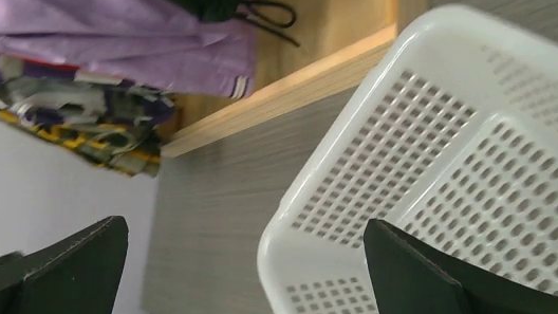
Q1. What horizontal direction, left or right, takes the purple garment located at (x=60, y=8) to the basket located at (x=457, y=144) in this picture?
(A) right
(B) left
A1. (A)

Q2. To head to the basket located at (x=457, y=144), should the purple garment located at (x=60, y=8) move down or up in the image?
(A) down
(B) up
A2. (A)

Q3. Can you tell me whether moving the gripper 50 centimetres forward would leave its fingertips short of the purple garment located at (x=60, y=8)?
(A) No
(B) Yes
A3. (A)

